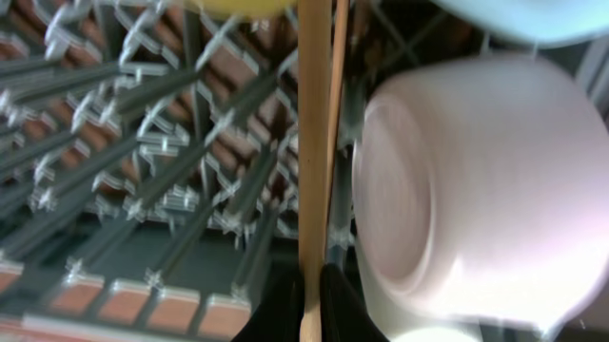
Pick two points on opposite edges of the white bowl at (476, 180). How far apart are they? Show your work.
Physical size ~ 9.7 cm
Edges: (479, 58), (482, 319)
Apparent size = sqrt((482 - 479)**2 + (319 - 58)**2) = 261 px
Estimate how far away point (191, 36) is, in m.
0.20
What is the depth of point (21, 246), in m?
0.21
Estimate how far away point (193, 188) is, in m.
0.25
